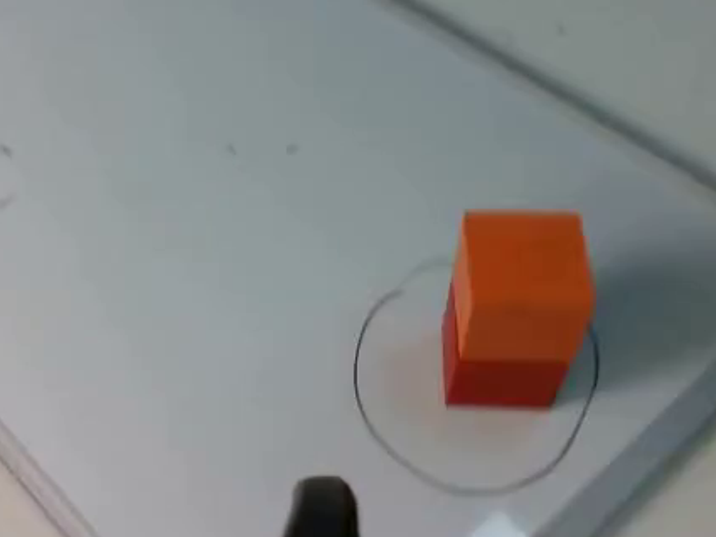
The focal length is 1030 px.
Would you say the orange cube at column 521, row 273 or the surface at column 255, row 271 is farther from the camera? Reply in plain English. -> The surface at column 255, row 271.
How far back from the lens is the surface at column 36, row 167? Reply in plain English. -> 60.6 centimeters or so.
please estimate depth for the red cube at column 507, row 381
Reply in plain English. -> About 48.5 centimeters.
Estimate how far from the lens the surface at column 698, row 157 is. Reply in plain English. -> The camera is 61.8 centimeters from the surface at column 698, row 157.
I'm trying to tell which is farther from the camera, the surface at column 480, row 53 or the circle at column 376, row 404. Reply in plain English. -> the surface at column 480, row 53
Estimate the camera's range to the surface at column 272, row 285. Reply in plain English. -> 55.3 centimeters, roughly.
